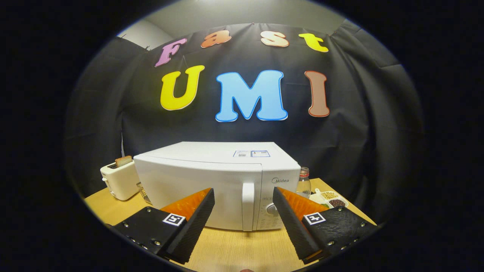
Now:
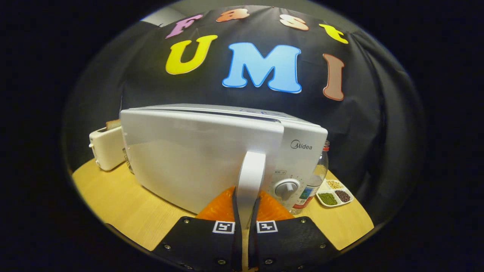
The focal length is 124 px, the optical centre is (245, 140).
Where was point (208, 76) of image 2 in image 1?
[201, 111]
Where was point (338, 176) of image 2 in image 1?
[334, 185]
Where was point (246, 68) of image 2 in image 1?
[235, 100]
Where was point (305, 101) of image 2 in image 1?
[293, 123]
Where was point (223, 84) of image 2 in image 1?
[217, 119]
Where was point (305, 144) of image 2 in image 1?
[282, 179]
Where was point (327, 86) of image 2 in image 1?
[312, 105]
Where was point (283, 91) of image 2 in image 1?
[271, 120]
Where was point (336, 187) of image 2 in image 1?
[331, 198]
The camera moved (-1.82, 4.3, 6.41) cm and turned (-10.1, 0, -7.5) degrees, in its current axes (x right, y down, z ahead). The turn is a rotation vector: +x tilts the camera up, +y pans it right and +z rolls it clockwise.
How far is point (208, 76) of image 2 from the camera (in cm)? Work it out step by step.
Match in image 1: (201, 111)
Lens distortion: too large to triangulate
Depth by eye ~ 48.8 cm
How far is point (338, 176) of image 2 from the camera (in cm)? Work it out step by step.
Match in image 1: (334, 185)
Lens distortion: too large to triangulate
Depth by eye ~ 50.9 cm
